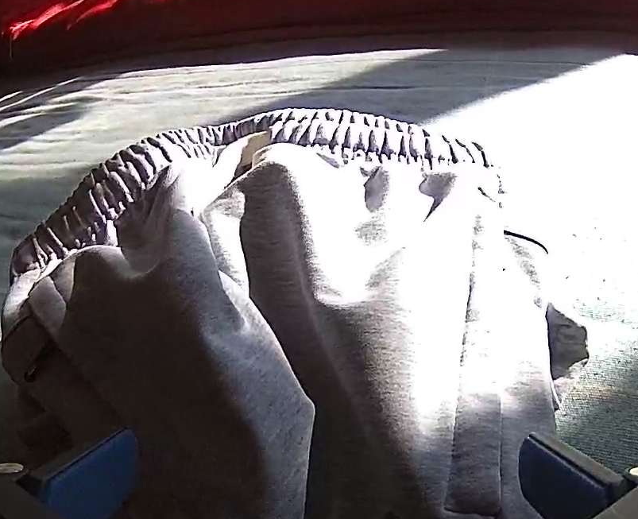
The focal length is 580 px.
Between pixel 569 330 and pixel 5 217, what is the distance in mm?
477

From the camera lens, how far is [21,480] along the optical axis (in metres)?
0.084

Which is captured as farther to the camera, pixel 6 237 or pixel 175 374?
pixel 6 237

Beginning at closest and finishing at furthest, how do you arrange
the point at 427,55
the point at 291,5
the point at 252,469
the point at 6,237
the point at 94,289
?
the point at 252,469, the point at 94,289, the point at 6,237, the point at 427,55, the point at 291,5

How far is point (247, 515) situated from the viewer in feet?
0.504

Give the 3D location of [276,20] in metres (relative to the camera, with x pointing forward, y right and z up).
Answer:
(0.878, -0.068, 0.376)

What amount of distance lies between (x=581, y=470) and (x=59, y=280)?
21.5cm

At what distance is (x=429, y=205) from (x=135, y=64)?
0.823 metres

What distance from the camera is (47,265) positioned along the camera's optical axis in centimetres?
27.7

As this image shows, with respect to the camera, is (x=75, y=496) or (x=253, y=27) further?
(x=253, y=27)

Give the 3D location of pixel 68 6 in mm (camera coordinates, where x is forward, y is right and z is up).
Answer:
(1104, -531, 544)

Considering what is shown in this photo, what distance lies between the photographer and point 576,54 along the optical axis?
2.134 ft

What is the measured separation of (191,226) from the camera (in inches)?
8.57

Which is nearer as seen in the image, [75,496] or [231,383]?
[75,496]

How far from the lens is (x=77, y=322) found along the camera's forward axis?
22.1cm

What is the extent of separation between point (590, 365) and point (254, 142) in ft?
0.664

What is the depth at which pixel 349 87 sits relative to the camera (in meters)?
0.631

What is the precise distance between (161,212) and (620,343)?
22.2cm

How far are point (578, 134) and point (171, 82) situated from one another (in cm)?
55.4

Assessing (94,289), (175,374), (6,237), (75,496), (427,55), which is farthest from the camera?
(427,55)

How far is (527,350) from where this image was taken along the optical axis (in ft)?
0.695

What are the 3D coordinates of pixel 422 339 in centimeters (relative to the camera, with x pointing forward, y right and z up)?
(19.7, 3.5, -2.7)

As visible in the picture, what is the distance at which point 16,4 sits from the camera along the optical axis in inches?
45.25
